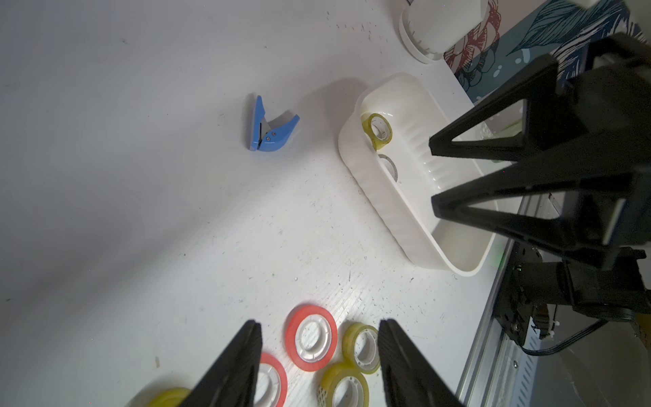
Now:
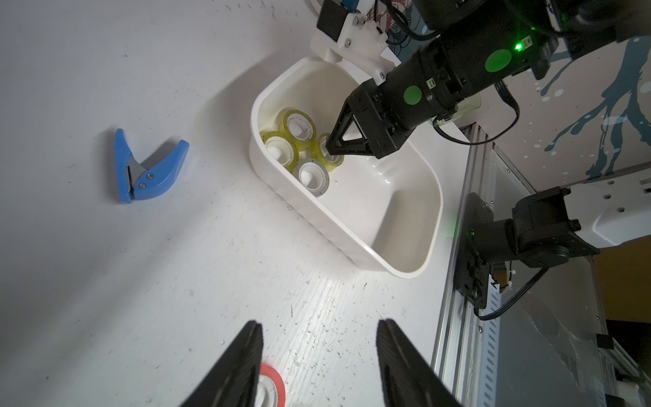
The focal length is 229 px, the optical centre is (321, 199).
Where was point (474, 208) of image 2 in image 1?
[522, 248]
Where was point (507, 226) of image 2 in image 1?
[559, 268]
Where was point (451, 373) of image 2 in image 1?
[479, 395]
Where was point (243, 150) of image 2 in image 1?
[333, 135]
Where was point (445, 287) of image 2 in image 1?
[483, 312]
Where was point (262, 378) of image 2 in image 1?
[320, 320]
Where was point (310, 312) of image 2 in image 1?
[363, 283]
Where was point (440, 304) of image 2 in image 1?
[477, 326]
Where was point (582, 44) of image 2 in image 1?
moved
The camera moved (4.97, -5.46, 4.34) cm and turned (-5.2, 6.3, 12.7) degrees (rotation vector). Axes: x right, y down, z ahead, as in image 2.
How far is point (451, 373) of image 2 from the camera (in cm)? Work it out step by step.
Same point in image 1: (479, 395)
Lens distortion: small, but non-square pixels can throw off triangulation
Depth by eye ≈ 31.6 cm
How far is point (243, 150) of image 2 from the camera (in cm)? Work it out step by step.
Same point in image 1: (333, 135)
Lens distortion: small
With the camera's turn undone = (333, 135) rotated by (5.2, -6.3, -12.7) degrees = (291, 114)
Parallax in x = 291 − 243 = 48 px
Pixels from centre = 291 − 321 = -30 px
Depth = (focal length × move right − pixels from centre × move ahead) ÷ parallax = (229 × 4.97 − (-30) × 4.34) ÷ 48 = (1138.13 − (-130.2)) ÷ 48 = 1268.33 ÷ 48 = 26.4 cm
